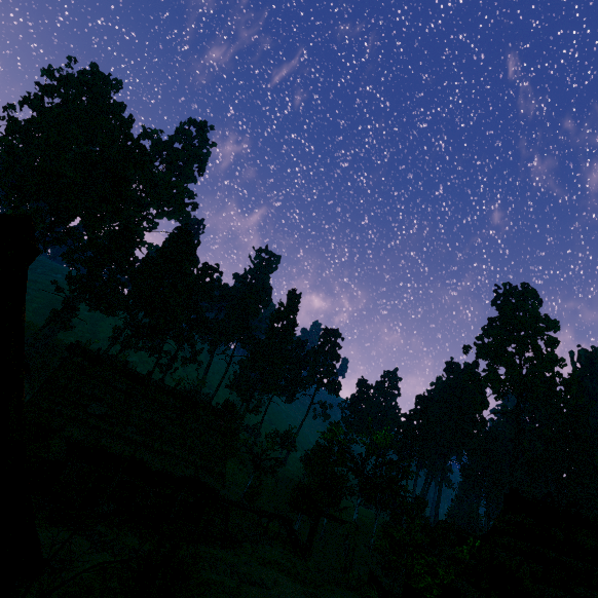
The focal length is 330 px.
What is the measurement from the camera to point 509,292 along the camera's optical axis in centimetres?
6890

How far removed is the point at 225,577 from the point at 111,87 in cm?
7402

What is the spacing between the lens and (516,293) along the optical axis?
6830 cm

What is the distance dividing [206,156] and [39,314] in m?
51.2

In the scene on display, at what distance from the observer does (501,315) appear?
2517 inches

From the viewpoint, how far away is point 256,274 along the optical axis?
260ft

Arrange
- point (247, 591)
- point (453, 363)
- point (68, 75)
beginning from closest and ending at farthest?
point (247, 591)
point (68, 75)
point (453, 363)

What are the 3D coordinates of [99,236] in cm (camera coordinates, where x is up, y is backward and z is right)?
(914, -4937, -2934)

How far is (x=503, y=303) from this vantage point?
229 feet

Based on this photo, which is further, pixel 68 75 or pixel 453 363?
pixel 453 363

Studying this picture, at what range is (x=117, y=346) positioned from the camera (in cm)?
7930

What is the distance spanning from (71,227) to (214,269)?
78.9 feet

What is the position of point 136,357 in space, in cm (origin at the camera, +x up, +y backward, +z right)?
(-1366, -7867, -3804)

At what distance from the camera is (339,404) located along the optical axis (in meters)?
73.5

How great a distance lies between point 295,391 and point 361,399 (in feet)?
47.9

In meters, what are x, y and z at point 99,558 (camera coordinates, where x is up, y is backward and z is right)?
(-10.83, -14.13, -8.30)

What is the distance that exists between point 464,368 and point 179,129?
82588 mm

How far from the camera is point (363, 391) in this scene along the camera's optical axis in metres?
73.1

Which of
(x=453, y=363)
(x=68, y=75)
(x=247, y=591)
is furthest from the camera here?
(x=453, y=363)

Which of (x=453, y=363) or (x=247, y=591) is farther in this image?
(x=453, y=363)

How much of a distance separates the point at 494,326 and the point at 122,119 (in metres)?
82.3

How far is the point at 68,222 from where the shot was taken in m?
44.6
